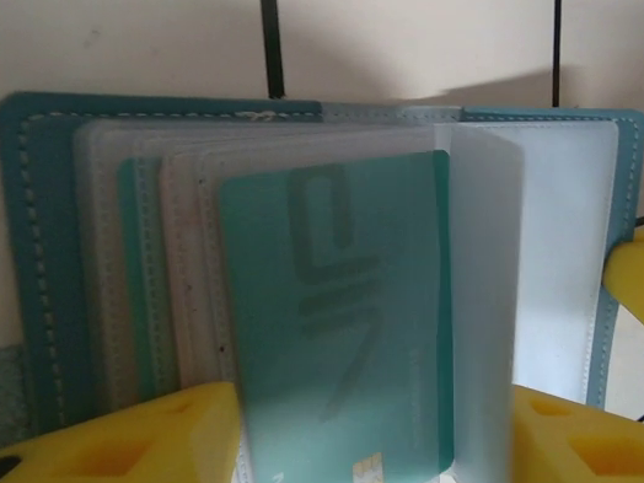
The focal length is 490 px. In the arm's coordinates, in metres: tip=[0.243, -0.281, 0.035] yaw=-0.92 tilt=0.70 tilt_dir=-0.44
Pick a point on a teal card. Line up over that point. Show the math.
Teal card: pixel (333, 325)
Where the gripper would land: (330, 384)
Gap right in the image ≈ 0.001 m
Gap up in the image ≈ 0.013 m
Image right, in the arm's axes = (cos(yaw), sin(yaw)) = (cos(-0.92), sin(-0.92)) = (0.606, -0.796)
Image up, in the arm's axes = (-sin(yaw), cos(yaw)) = (0.796, 0.606)
Move = gap right × image right + gap up × image up = 0.001 × (0.606, -0.796) + 0.013 × (0.796, 0.606) = (0.011, 0.007) m
New position = tip + move = (0.243, -0.281) + (0.011, 0.007) = (0.254, -0.274) m
Distance to move = √(0.011² + 0.007²) = 0.013 m
Lined up before moving (within 0.02 m)? 0.013 < 0.02, so yes
